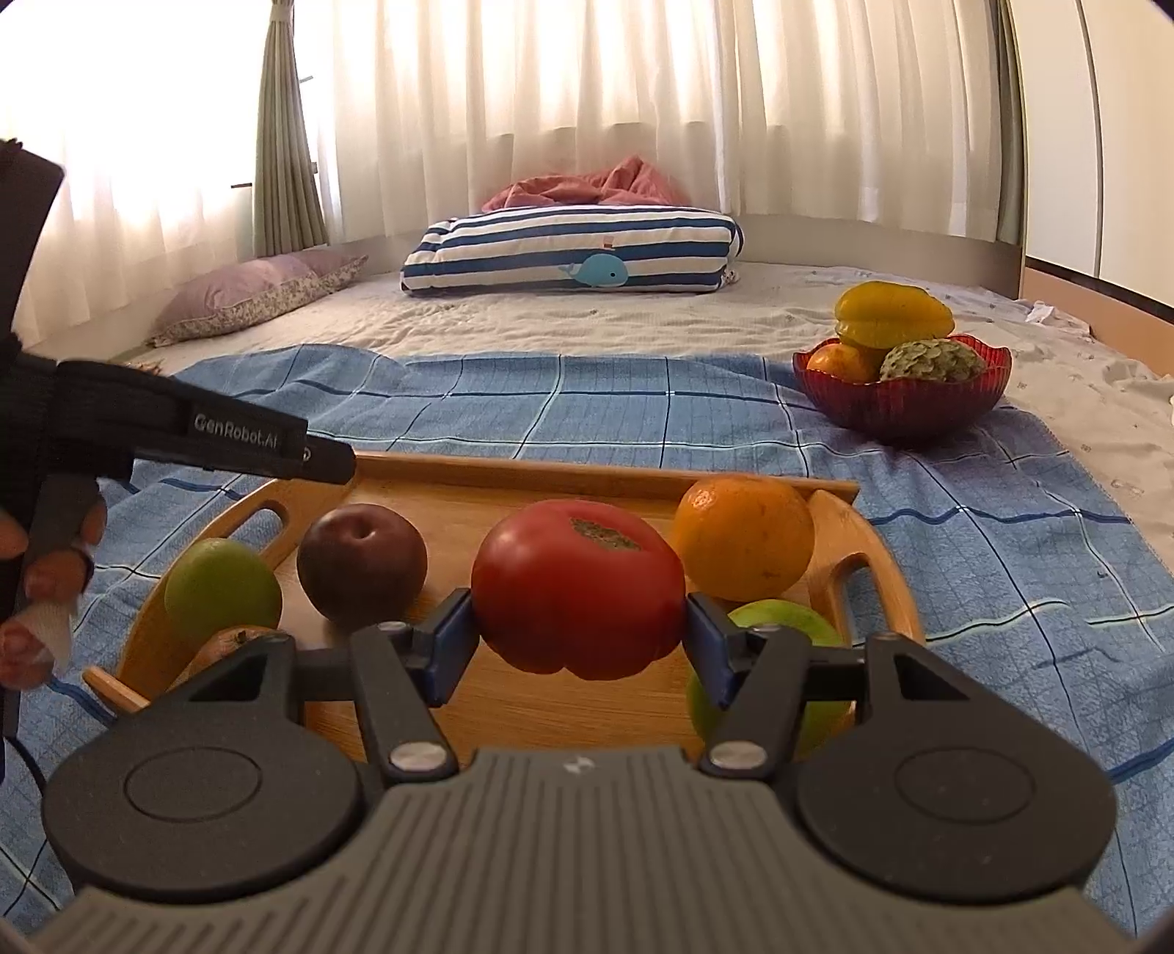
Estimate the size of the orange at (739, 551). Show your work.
Physical span ≈ 5.7 cm
Opposite edges: (731, 600), (753, 476)
Span in the image = sqrt((753 - 731)^2 + (600 - 476)^2) = 126 px
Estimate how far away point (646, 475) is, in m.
0.340
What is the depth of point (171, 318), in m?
1.134
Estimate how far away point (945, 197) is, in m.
1.228
